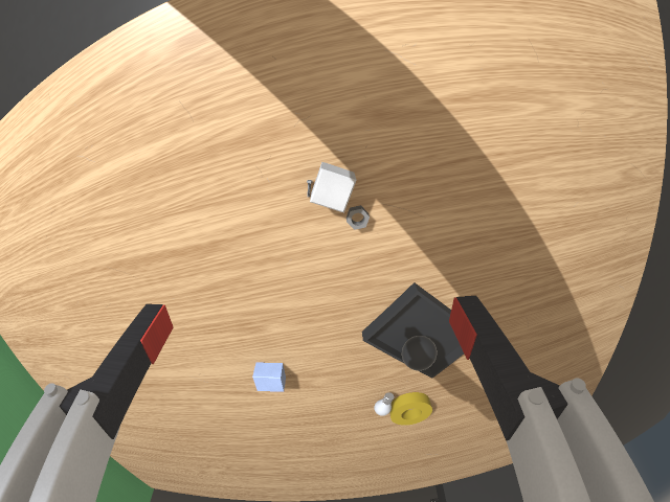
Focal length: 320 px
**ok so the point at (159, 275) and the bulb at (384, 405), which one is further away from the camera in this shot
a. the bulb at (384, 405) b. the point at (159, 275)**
a

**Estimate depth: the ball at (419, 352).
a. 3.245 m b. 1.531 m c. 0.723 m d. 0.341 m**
d

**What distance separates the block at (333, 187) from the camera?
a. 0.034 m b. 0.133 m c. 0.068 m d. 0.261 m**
d

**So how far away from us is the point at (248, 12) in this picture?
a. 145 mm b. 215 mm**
b

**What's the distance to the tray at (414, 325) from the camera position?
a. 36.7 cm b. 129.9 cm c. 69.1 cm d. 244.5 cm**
a

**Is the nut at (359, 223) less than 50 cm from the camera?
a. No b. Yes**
b

